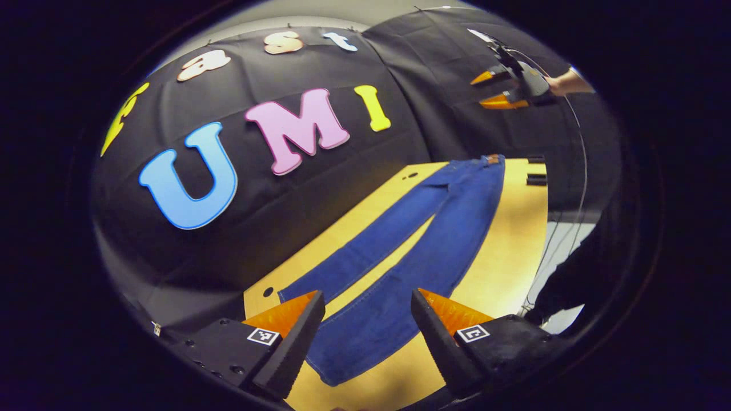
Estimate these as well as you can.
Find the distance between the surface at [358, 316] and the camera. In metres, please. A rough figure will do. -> 0.31
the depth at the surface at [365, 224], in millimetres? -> 589
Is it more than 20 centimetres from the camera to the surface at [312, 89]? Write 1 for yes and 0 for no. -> 1
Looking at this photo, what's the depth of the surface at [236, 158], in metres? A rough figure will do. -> 0.41
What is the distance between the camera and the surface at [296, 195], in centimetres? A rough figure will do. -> 55
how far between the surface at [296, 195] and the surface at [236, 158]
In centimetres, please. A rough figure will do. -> 23
